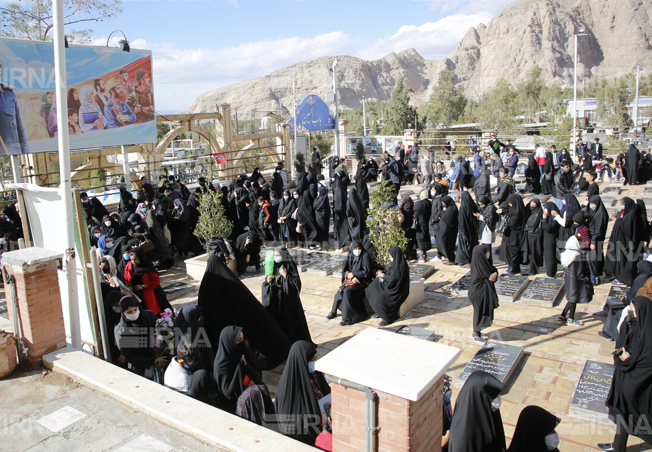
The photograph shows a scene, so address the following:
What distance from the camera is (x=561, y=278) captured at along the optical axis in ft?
26.6

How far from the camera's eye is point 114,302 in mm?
5272

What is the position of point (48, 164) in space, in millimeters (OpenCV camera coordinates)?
(-8505, -1882, 15619)

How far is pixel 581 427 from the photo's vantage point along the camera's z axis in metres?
4.35

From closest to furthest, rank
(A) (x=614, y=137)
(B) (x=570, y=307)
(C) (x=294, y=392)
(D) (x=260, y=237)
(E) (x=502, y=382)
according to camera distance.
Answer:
(C) (x=294, y=392)
(E) (x=502, y=382)
(B) (x=570, y=307)
(D) (x=260, y=237)
(A) (x=614, y=137)

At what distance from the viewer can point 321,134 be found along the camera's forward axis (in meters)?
54.4

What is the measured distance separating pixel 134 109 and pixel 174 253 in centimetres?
527

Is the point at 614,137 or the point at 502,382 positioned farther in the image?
the point at 614,137

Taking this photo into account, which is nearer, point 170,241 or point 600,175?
point 170,241

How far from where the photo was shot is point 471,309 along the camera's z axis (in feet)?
23.2

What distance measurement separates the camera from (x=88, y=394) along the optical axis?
13.7ft

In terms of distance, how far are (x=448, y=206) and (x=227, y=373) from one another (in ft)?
19.2

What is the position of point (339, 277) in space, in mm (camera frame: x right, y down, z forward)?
(228, 873, 8829)

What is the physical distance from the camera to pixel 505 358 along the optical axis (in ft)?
17.9

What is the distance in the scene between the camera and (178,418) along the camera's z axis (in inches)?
142

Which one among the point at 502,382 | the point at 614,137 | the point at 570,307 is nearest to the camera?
the point at 502,382

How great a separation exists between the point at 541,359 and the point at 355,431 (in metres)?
3.49

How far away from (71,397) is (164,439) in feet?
3.72

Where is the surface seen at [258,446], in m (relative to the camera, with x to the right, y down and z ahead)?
(-0.42, 1.37, 3.26)

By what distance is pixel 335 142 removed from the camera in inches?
797

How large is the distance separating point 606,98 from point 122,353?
171ft

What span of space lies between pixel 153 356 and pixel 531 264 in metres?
5.91

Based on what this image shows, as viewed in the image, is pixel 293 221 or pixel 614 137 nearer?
pixel 293 221
